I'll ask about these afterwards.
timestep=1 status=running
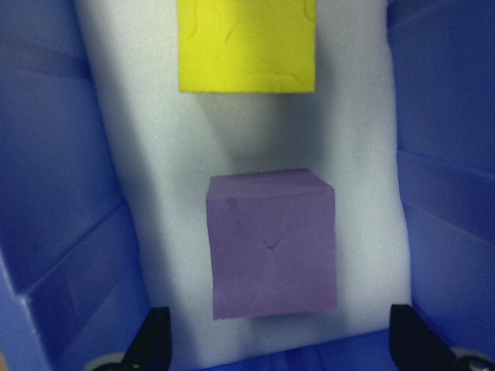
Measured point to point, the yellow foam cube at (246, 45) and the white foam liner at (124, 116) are 3.9 inches apart.
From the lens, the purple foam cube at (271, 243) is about 6.5 inches away.
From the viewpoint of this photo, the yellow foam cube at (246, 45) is 5.8 inches away.
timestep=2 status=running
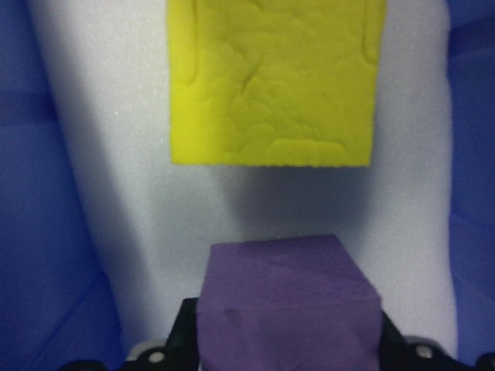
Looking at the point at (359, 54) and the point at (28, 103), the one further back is the point at (28, 103).
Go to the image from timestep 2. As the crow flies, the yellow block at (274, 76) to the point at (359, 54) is 0.9 inches.
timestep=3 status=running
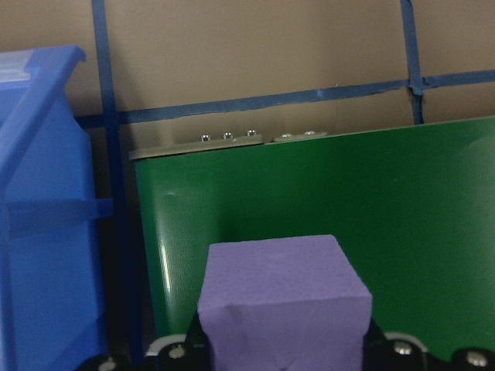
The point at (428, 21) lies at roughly 11.3 inches from the camera.
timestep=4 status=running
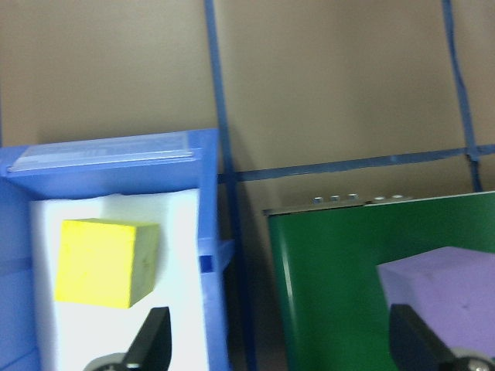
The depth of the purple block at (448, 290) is 9.2 inches.
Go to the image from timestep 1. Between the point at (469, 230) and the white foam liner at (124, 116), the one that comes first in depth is the point at (469, 230).
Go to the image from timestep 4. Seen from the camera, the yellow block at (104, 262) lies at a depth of 10.5 inches.
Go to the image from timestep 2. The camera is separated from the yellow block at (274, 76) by 3.8 inches.
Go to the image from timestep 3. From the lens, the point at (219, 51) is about 11.2 inches away.
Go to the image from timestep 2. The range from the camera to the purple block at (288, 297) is 4.4 inches.
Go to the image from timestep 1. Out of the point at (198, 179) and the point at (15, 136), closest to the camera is the point at (15, 136).
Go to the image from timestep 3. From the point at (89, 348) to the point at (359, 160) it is 8.0 inches.
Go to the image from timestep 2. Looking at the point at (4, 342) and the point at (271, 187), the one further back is the point at (271, 187).
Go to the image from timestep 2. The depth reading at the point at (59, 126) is 6.2 inches.
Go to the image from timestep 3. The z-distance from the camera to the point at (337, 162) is 8.5 inches.
